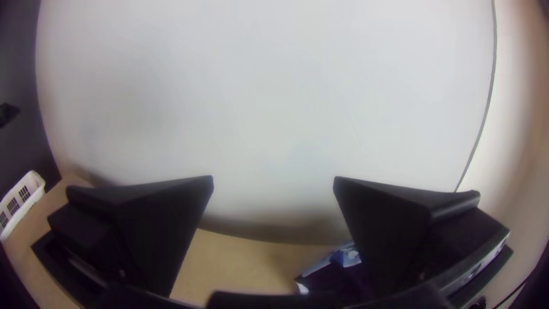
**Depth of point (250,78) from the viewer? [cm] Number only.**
39.0

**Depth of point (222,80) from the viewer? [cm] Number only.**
39.7

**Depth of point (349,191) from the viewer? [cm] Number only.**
8.8

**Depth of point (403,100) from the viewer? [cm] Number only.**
37.2

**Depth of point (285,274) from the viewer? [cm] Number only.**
33.4

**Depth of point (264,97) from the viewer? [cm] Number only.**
40.3

